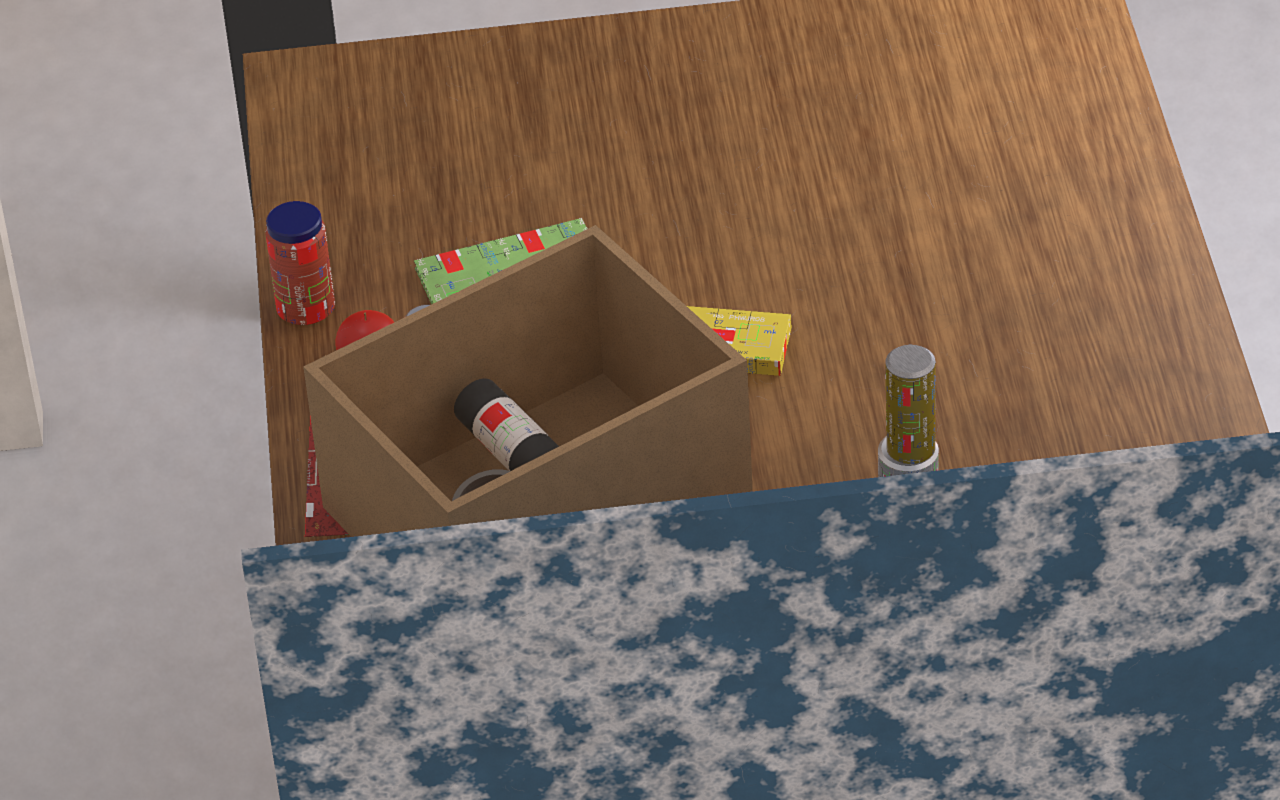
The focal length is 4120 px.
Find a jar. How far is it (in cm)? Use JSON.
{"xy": [299, 263], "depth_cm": 495.3}
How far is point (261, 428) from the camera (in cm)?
624.9
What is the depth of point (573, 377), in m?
4.90
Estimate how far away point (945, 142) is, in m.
5.23
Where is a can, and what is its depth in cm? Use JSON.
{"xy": [910, 404], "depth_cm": 438.8}
